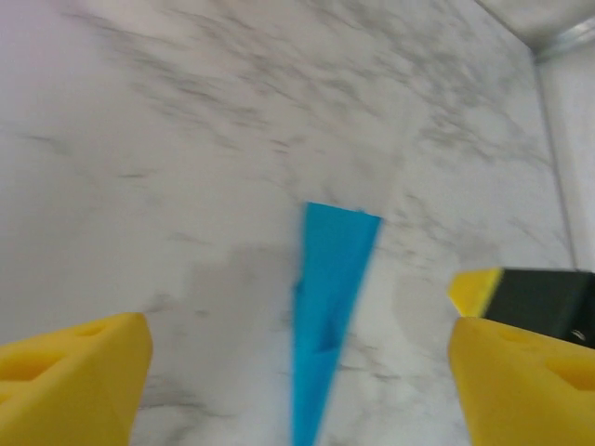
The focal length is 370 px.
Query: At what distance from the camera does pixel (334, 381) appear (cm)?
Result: 25.7
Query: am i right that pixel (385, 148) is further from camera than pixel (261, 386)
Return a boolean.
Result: true
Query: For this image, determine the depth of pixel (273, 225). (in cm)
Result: 25.2
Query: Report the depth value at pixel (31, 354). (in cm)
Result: 7.0
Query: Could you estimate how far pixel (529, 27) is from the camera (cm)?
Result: 62.3
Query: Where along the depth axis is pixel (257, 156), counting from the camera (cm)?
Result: 25.5
